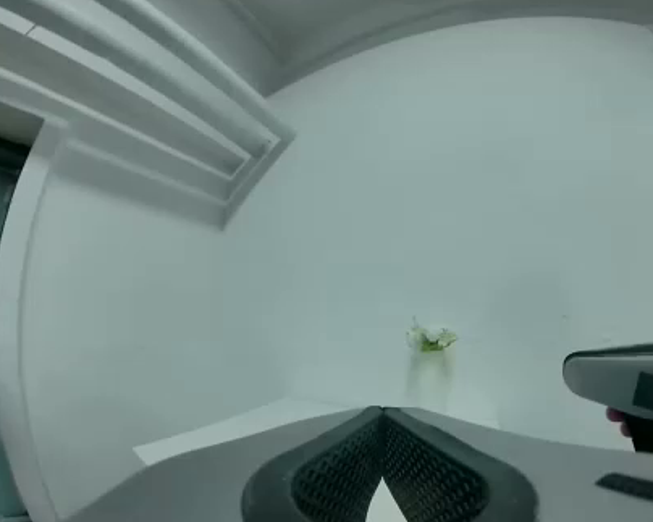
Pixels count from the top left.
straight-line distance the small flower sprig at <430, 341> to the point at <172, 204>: 54.3 in
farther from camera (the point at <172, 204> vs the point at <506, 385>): the point at <172, 204>
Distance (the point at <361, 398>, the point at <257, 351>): 21.9 in
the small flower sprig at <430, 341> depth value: 21.5 in
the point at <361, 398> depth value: 30.6 in
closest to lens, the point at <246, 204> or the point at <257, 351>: the point at <257, 351>
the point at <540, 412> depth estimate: 17.3 in
